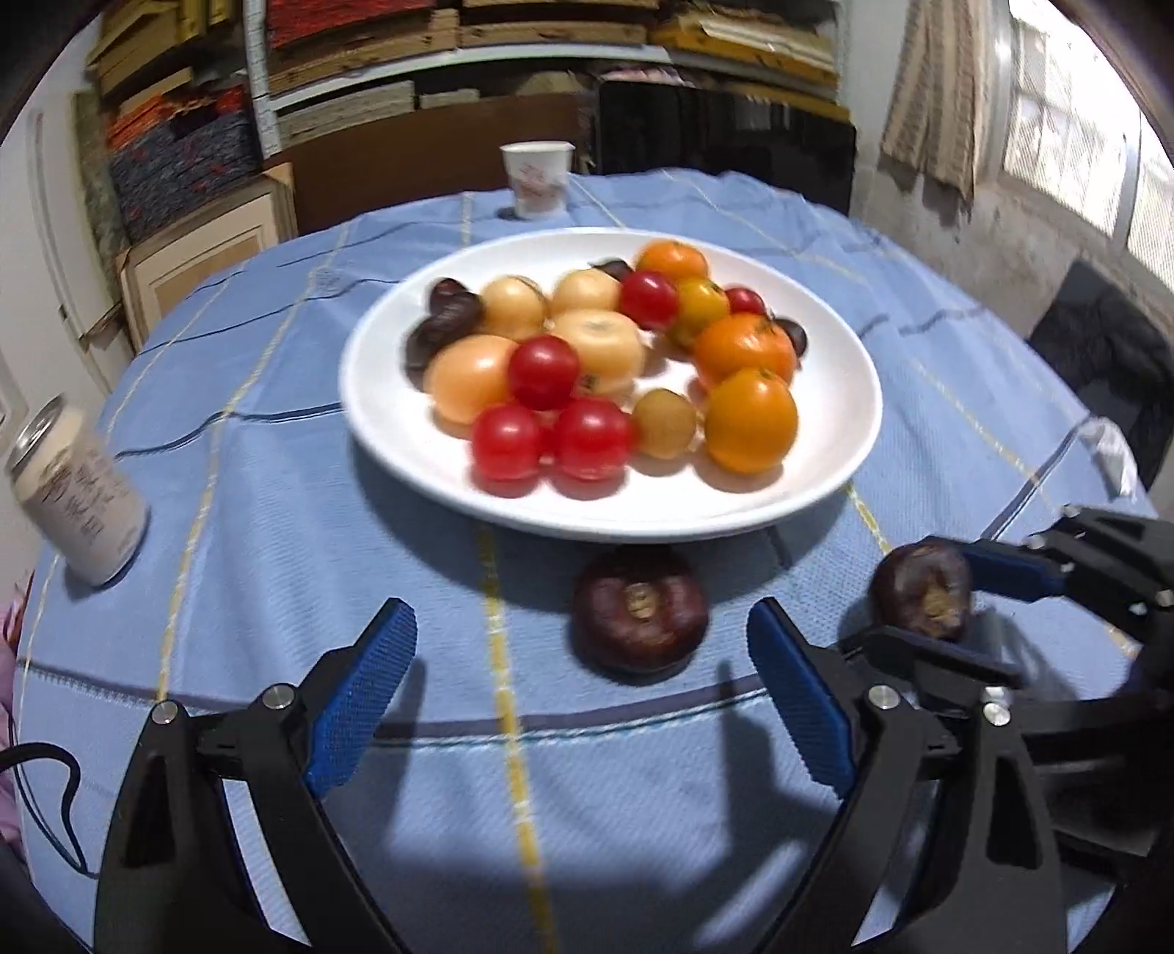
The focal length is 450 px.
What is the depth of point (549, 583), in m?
0.15
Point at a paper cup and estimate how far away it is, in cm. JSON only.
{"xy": [536, 166], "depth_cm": 37.2}
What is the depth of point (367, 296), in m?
0.30
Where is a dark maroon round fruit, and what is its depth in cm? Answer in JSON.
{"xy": [642, 610], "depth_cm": 12.5}
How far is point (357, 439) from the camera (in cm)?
20.1
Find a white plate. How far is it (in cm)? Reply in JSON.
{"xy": [695, 501], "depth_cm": 16.2}
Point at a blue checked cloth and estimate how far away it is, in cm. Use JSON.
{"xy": [646, 820], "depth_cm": 10.0}
